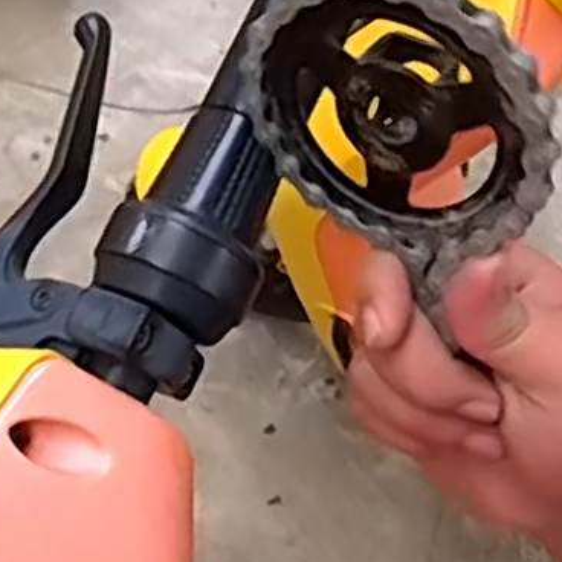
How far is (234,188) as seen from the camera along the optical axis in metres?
0.32

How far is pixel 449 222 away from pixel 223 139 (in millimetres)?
76

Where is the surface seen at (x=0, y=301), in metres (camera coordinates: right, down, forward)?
(-0.093, 0.007, 0.326)

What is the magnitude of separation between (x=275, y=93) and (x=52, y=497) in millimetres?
136

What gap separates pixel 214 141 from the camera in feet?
1.05

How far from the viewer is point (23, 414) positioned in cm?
28.1

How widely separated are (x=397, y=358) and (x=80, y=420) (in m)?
0.10

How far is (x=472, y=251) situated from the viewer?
0.974ft

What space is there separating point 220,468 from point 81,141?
110.6cm

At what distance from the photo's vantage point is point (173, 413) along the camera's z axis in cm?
148.3

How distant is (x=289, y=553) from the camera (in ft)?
4.43

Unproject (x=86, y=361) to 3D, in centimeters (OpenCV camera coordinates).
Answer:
(-6.1, 2.5, 30.8)

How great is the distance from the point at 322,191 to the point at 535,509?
0.440ft

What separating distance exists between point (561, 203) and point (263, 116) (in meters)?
1.55

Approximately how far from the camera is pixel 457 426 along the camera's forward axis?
1.102 feet

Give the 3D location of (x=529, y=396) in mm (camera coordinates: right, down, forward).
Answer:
(77, 36, 318)

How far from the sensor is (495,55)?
0.821ft

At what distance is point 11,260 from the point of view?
1.107ft
